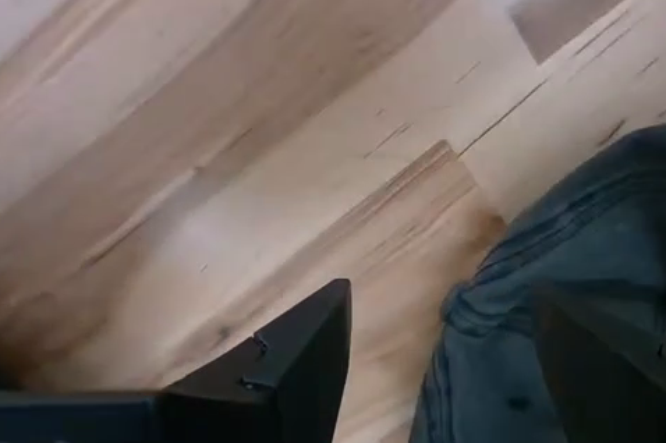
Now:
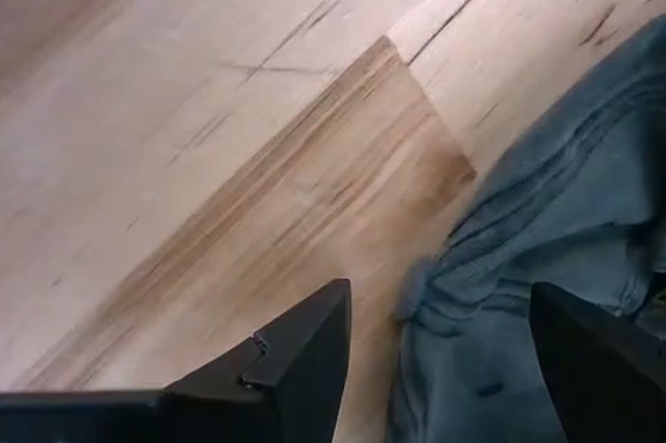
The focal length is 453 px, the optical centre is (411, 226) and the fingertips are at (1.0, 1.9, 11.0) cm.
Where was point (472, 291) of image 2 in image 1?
[487, 305]
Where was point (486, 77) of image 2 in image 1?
[517, 164]
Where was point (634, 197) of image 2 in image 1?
[644, 263]
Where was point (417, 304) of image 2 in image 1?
[449, 309]
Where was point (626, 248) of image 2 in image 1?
[653, 311]
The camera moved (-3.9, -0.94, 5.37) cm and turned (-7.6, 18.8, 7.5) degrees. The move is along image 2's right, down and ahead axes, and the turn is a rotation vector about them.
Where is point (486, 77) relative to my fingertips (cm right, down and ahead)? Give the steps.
Match in image 1: (517, 164)
Lens distortion: small
With the camera's turn undone = (517, 164) rotated by (7.6, -18.8, -7.5) degrees = (354, 99)
Disparity in x = 354 - 486 = -132 px
Pixels from centre = 354 - 411 = -57 px
Depth = (focal length · move right - pixels from centre · move ahead) / disparity = (453 · (-3.9) - (-57) · 5.37) / (-132) = (-1766.7 - (-306.09)) / (-132) = -1460.61 / (-132) = 11.1 cm
Right of the camera = (x - centre x) · depth / focal length = (486 - 411) · 11.1 / 453 = 1.8 cm
Down from the camera = (y - centre y) · depth / focal length = (77 - 226) · 11.1 / 453 = -3.7 cm
Offset = (right, down, depth) - fingertips = (1.8, -3.7, 11.1) - (1.0, 1.9, 11.0) = (0.8, -5.6, 0.1) cm
Between the fingers? no
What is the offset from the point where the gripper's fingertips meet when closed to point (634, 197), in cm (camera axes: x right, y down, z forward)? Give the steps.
Match in image 1: (644, 263)
Lens distortion: small
With the camera's turn undone = (644, 263) rotated by (7.6, -18.8, -7.5) degrees = (477, 183)
Disparity in x = 477 - 634 = -157 px
Pixels from centre = 477 - 411 = 66 px
Depth = (focal length · move right - pixels from centre · move ahead) / disparity = (453 · (-3.9) - 66 · 5.37) / (-157) = (-1766.7 - 354.42) / (-157) = -2121.12 / (-157) = 13.5 cm
Right of the camera = (x - centre x) · depth / focal length = (634 - 411) · 13.5 / 453 = 6.6 cm
Down from the camera = (y - centre y) · depth / focal length = (197 - 226) · 13.5 / 453 = -0.9 cm
Offset = (right, down, depth) - fingertips = (6.6, -0.9, 13.5) - (1.0, 1.9, 11.0) = (5.6, -2.8, 2.5) cm
Between the fingers? no
